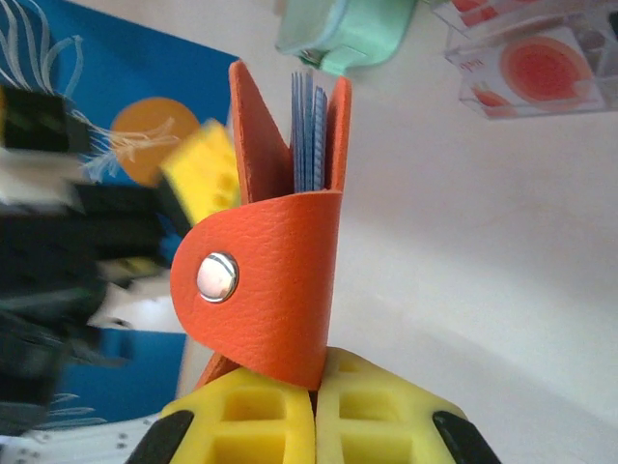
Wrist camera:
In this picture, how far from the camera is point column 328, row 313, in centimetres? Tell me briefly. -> Along the camera's viewing axis, point column 328, row 313 is 7.7 centimetres out.
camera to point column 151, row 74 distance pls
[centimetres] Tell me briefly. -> Measured from the camera, point column 151, row 74 is 64.8 centimetres away.
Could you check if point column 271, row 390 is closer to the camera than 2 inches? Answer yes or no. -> No.
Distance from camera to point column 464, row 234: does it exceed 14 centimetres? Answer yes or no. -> Yes.
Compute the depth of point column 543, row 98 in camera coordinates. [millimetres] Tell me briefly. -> The distance between the lens and point column 543, row 98 is 234 millimetres.
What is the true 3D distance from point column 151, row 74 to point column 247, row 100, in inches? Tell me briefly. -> The Euclidean distance from point column 151, row 74 to point column 247, row 100 measures 26.1 inches.
